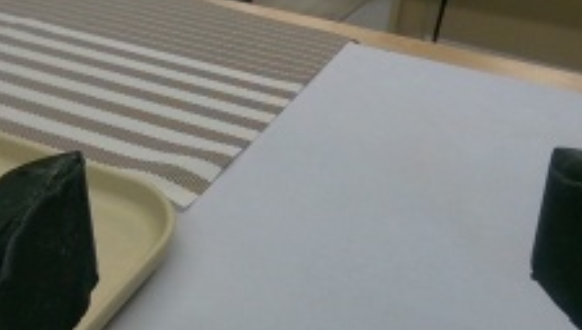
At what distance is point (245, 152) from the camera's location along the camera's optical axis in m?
0.29

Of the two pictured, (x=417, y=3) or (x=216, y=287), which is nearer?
(x=216, y=287)

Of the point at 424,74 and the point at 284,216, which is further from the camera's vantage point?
the point at 424,74

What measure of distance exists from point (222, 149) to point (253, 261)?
0.273ft

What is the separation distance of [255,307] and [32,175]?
0.427ft

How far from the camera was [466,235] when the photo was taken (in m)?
0.25

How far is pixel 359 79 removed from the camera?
38.5 cm

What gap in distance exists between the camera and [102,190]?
242mm

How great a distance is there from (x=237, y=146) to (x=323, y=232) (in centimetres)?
7.7

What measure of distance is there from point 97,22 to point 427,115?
0.26 metres

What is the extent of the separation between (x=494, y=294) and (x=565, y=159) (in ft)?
0.46

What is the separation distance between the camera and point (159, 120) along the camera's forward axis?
0.31m

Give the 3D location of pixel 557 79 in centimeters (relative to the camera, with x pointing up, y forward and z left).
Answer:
(7.0, 47.4, -21.9)

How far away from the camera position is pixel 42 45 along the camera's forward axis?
1.253ft

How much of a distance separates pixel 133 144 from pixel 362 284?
140 millimetres

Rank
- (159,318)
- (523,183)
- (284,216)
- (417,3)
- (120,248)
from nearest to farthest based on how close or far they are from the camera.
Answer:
(159,318) < (120,248) < (284,216) < (523,183) < (417,3)

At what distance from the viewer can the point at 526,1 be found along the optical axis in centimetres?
140.0

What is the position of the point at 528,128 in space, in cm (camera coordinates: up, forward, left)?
(2.1, 34.5, -14.3)

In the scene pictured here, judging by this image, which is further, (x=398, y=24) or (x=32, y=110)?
(x=398, y=24)

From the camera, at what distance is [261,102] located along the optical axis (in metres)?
0.34

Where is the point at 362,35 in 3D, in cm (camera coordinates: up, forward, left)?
(11.7, 52.0, -6.4)

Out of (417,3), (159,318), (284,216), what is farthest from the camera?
(417,3)

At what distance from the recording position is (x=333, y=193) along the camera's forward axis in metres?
0.27
